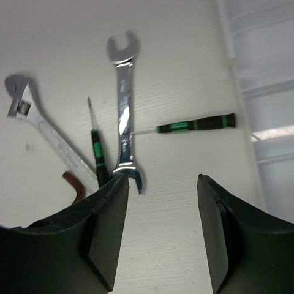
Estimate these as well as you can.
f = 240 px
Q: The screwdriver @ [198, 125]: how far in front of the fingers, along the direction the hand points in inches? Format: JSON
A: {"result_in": 5.1}
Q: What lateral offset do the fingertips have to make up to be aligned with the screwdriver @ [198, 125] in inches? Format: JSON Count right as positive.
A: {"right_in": 1.7}
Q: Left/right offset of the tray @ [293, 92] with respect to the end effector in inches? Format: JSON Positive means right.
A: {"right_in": 5.9}
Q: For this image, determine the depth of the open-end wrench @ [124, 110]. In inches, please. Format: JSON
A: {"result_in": 12.8}
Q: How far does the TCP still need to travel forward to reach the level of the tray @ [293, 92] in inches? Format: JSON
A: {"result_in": 5.8}
